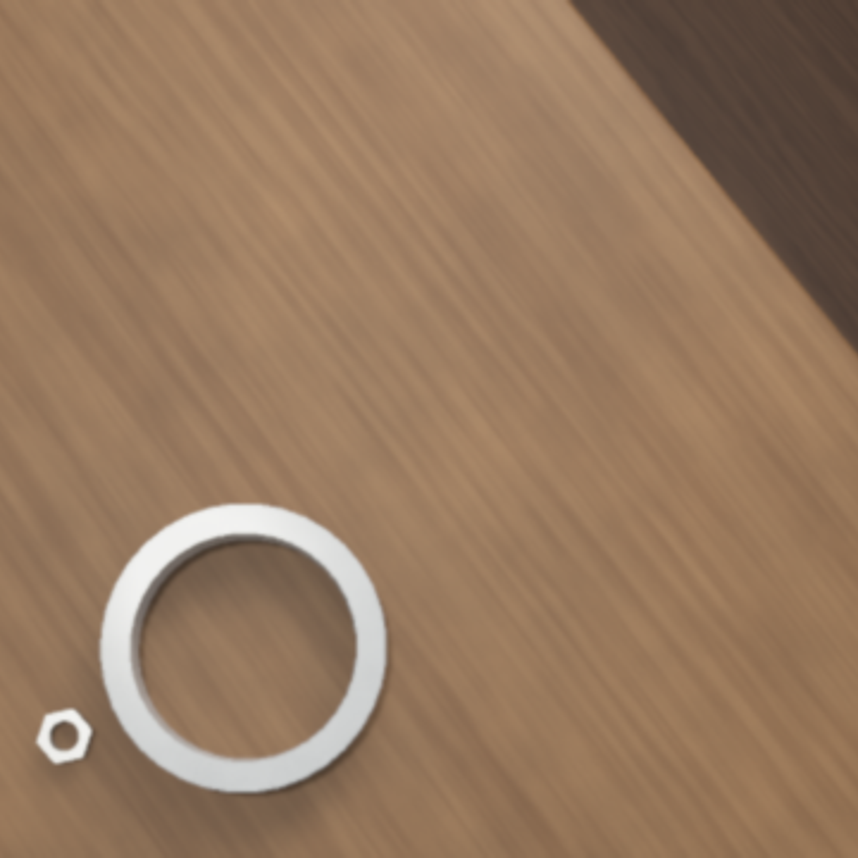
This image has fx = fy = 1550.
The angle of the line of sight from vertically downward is 10 degrees.
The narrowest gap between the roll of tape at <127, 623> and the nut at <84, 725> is 0.012m.
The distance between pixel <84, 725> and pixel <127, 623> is 0.040m.
